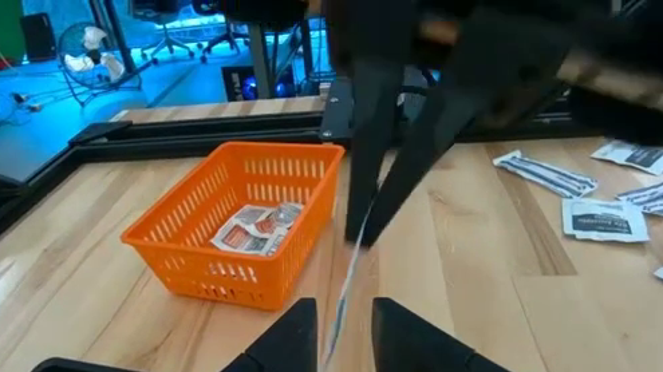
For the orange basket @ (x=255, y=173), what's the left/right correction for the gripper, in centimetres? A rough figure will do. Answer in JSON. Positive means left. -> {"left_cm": 6}
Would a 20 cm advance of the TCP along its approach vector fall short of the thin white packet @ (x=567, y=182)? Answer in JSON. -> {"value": true}
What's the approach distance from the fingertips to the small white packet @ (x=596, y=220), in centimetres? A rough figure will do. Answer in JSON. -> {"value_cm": 23}
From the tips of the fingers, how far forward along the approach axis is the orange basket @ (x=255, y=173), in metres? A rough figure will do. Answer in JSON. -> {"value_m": 0.30}
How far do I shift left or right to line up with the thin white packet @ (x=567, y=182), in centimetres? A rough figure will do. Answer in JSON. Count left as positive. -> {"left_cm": -22}
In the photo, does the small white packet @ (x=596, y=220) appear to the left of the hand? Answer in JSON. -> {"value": false}
